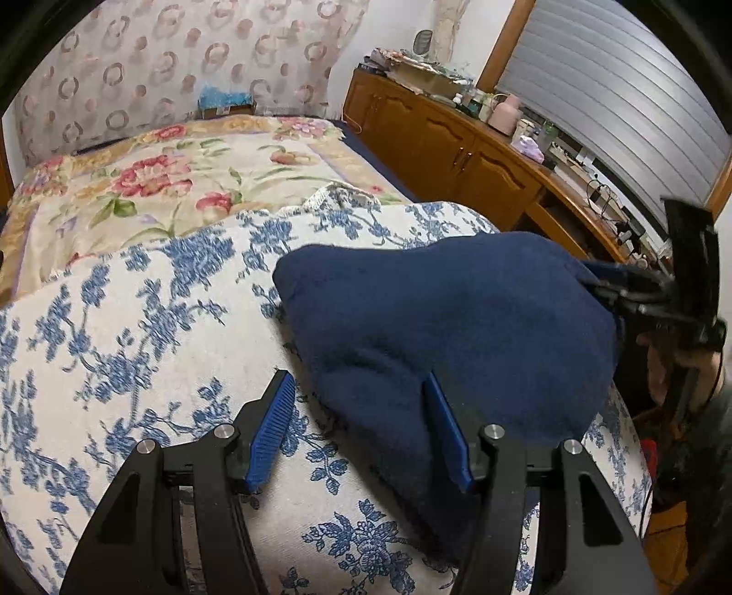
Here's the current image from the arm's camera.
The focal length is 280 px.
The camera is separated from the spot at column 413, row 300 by 0.126 meters.
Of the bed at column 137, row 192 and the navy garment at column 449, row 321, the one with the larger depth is the bed.
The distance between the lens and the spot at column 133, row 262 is 0.139 meters.
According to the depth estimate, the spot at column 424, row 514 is 0.088 meters from the camera.
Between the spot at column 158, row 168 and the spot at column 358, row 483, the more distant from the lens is the spot at column 158, row 168.
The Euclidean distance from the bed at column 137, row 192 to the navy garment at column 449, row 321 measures 0.797 meters.
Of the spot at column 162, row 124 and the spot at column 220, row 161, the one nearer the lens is the spot at column 220, row 161.
